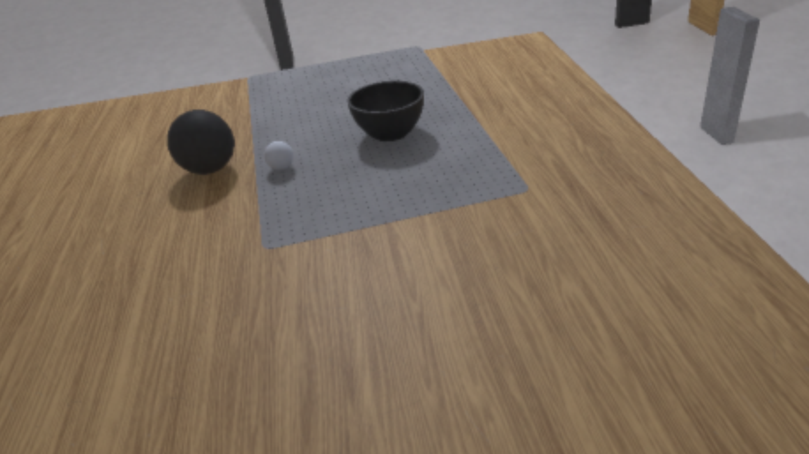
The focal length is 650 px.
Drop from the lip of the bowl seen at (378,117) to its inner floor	0.035m
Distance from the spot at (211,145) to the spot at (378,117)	0.171m
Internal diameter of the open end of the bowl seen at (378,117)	0.077m
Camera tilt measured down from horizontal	34 degrees
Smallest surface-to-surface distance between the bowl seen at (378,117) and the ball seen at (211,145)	0.124m
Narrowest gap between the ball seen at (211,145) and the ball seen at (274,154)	0.034m
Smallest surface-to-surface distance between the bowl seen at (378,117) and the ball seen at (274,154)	0.074m
